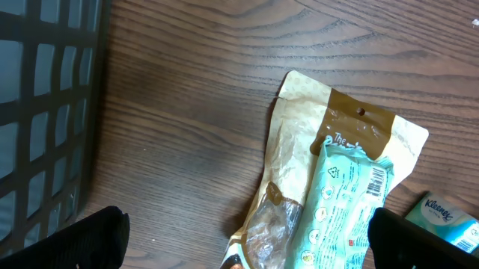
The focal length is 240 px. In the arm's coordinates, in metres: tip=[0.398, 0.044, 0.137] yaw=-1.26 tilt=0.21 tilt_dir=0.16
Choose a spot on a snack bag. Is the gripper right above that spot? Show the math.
Snack bag: at (318, 115)
Where the gripper would land: (235, 133)
Offset right in the picture ≈ 0.073 m
Offset up in the picture ≈ 0.021 m
Picture right, in the arm's axes = (cos(yaw), sin(yaw)) = (cos(-1.26), sin(-1.26)) = (0.306, -0.952)
Picture up, in the arm's axes = (-sin(yaw), cos(yaw)) = (0.952, 0.306)
Move = offset right × picture right + offset up × picture up = 0.073 × (0.306, -0.952) + 0.021 × (0.952, 0.306) = (0.042, -0.063) m
New position = tip + move = (0.398, 0.044) + (0.042, -0.063) = (0.440, -0.019) m
Distance to move = √(0.042² + (-0.063)²) = 0.076 m
Lined up (within 0.02 m)? 0.076 ≥ 0.02, so no
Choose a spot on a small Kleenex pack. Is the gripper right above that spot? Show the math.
Small Kleenex pack: at (435, 215)
Where the gripper would land: (235, 133)
Offset right in the picture ≈ 0.192 m
Offset up in the picture ≈ -0.074 m
Picture right, in the arm's axes = (cos(yaw), sin(yaw)) = (cos(-1.26), sin(-1.26)) = (0.306, -0.952)
Picture up, in the arm's axes = (-sin(yaw), cos(yaw)) = (0.952, 0.306)
Move = offset right × picture right + offset up × picture up = 0.192 × (0.306, -0.952) + (-0.074) × (0.952, 0.306) = (-0.012, -0.205) m
New position = tip + move = (0.398, 0.044) + (-0.012, -0.205) = (0.386, -0.161) m
Distance to move = √((-0.012)² + (-0.205)²) = 0.205 m
Lined up (within 0.02 m)? 0.205 ≥ 0.02, so no
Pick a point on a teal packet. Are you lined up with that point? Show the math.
Teal packet: at (352, 178)
Where the gripper would land: (235, 133)
Offset right in the picture ≈ 0.099 m
Offset up in the picture ≈ -0.029 m
Picture right, in the arm's axes = (cos(yaw), sin(yaw)) = (cos(-1.26), sin(-1.26)) = (0.306, -0.952)
Picture up, in the arm's axes = (-sin(yaw), cos(yaw)) = (0.952, 0.306)
Move = offset right × picture right + offset up × picture up = 0.099 × (0.306, -0.952) + (-0.029) × (0.952, 0.306) = (0.003, -0.103) m
New position = tip + move = (0.398, 0.044) + (0.003, -0.103) = (0.401, -0.059) m
Distance to move = √(0.003² + (-0.103)²) = 0.103 m
Lined up (within 0.02 m)? 0.103 ≥ 0.02, so no
